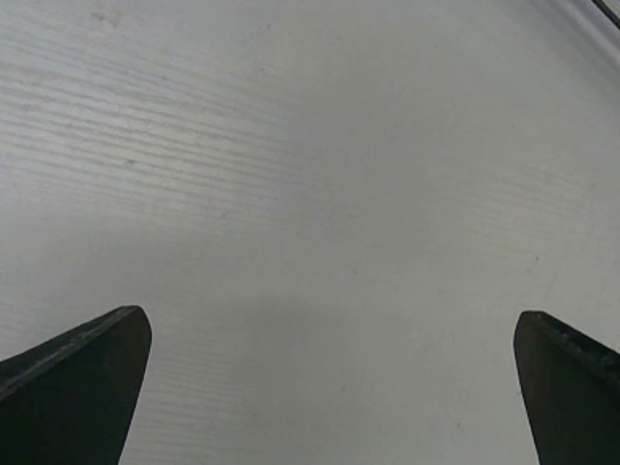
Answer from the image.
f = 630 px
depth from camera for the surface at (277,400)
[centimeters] 28.8 cm
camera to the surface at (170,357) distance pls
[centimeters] 27.3 cm
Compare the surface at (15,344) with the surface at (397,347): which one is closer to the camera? the surface at (15,344)
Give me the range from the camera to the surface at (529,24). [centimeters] 31.7 cm
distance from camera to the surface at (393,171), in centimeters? 29.9 cm
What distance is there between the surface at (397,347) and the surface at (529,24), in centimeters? 17.9 cm
